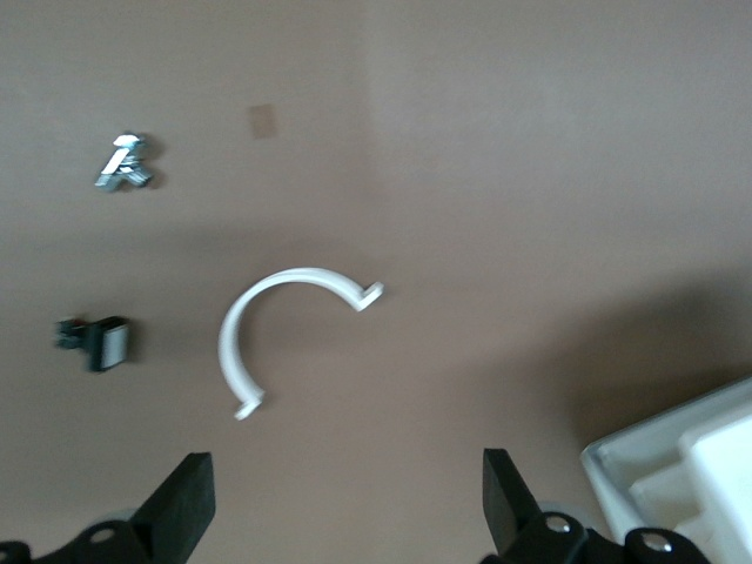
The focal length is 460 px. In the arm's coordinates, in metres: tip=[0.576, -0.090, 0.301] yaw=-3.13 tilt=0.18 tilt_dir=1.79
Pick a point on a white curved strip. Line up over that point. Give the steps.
White curved strip: pixel (335, 282)
Where the gripper would land: (357, 269)
Gap right in the picture ~ -0.022 m
Gap up in the picture ~ -0.010 m
Picture right, in the arm's axes = (cos(yaw), sin(yaw)) = (cos(-3.13), sin(-3.13)) = (-1.000, -0.012)
Picture up, in the arm's axes = (-sin(yaw), cos(yaw)) = (0.012, -1.000)
Move = gap right * picture right + gap up * picture up = -0.022 * (-1.000, -0.012) + (-0.010) * (0.012, -1.000) = (0.022, 0.010) m
New position = tip + move = (0.576, -0.090) + (0.022, 0.010) = (0.598, -0.080) m
Length of the move = sqrt(0.022**2 + 0.010**2) = 0.024 m
Lined up before the move (within 0.02 m)? 0.024 >= 0.02, so no
